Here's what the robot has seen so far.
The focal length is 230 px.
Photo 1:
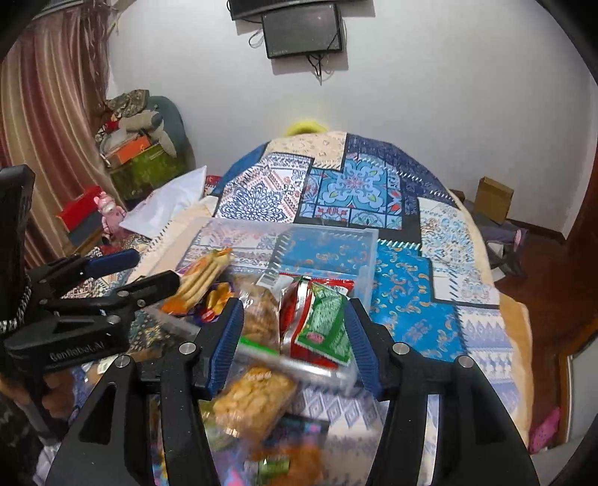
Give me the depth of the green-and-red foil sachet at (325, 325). around 19.0 cm
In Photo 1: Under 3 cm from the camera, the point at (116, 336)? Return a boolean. false
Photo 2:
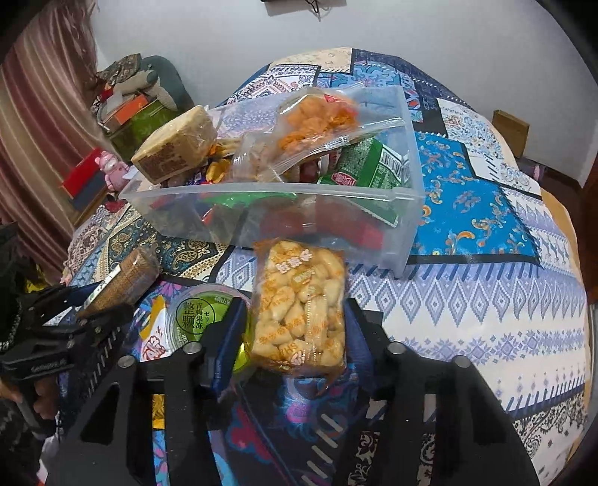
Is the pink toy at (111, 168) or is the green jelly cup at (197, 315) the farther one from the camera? the pink toy
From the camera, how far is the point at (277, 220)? around 13.9 cm
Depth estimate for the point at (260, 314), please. around 10.7 cm
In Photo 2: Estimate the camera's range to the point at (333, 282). around 12.0 cm
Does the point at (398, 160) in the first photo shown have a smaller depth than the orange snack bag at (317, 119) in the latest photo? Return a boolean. false
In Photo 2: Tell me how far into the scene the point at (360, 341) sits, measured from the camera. around 8.7 cm
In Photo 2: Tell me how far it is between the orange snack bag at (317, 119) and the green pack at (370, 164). around 4.7 cm
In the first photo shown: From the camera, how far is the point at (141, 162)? around 119.4 cm
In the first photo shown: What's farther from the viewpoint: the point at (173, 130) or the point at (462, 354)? the point at (173, 130)
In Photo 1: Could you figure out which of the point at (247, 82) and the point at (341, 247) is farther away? the point at (247, 82)
